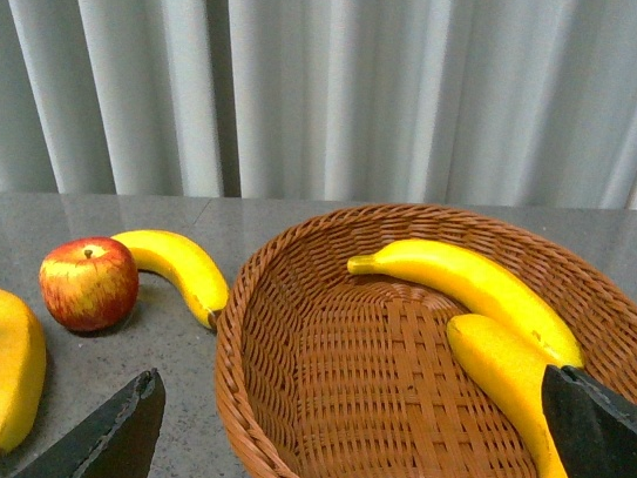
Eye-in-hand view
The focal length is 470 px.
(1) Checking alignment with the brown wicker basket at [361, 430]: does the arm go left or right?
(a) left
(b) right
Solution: (b)
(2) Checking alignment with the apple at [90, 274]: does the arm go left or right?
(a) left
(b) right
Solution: (a)
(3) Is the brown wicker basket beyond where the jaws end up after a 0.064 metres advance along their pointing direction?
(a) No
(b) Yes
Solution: (b)
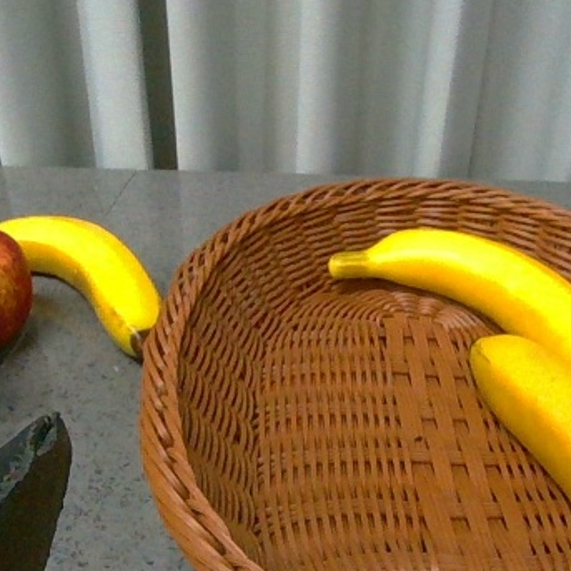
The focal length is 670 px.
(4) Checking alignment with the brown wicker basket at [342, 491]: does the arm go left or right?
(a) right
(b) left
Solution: (a)
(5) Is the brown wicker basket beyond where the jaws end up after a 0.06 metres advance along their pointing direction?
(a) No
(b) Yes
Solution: (b)
